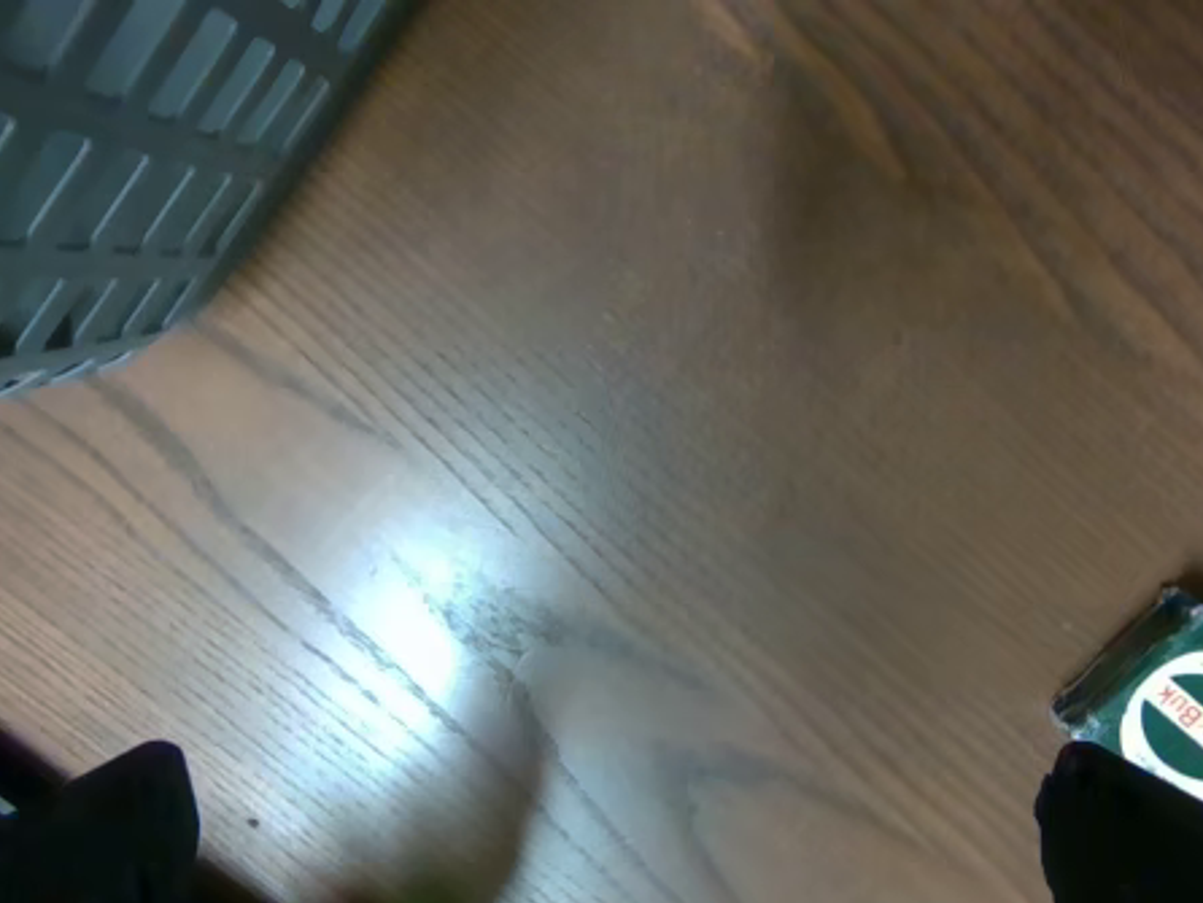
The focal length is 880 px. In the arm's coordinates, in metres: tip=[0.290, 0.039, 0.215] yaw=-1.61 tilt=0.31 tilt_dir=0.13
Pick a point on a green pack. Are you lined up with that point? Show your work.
Green pack: pixel (1185, 699)
Going straight down, the gripper lands at: (638, 488)
Gap right in the picture ~ 0.185 m
Gap up in the picture ~ -0.063 m
Picture right, in the arm's axes = (cos(yaw), sin(yaw)) = (cos(-1.61), sin(-1.61)) = (-0.039, -0.999)
Picture up, in the arm's axes = (-sin(yaw), cos(yaw)) = (0.999, -0.039)
Move = gap right * picture right + gap up * picture up = 0.185 * (-0.039, -0.999) + (-0.063) * (0.999, -0.039) = (-0.070, -0.182) m
New position = tip + move = (0.290, 0.039) + (-0.070, -0.182) = (0.220, -0.143) m
Length of the move = sqrt((-0.070)**2 + (-0.182)**2) = 0.195 m
Lined up (within 0.02 m)? 0.195 >= 0.02, so no
